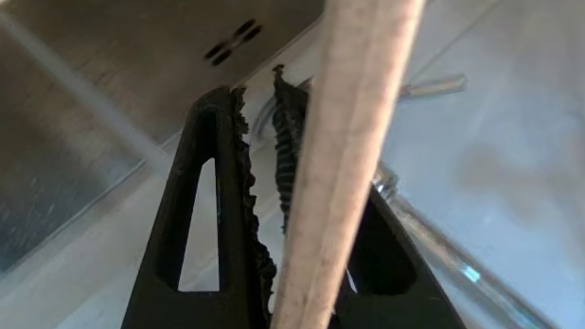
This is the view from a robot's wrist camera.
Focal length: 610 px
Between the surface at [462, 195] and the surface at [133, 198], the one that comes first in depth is the surface at [133, 198].
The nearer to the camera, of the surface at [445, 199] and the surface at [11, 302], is the surface at [11, 302].
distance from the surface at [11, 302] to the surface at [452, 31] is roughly 52.7 centimeters
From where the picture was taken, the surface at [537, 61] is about 69.7 centimeters away.
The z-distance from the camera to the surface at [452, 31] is 69.9 centimeters.
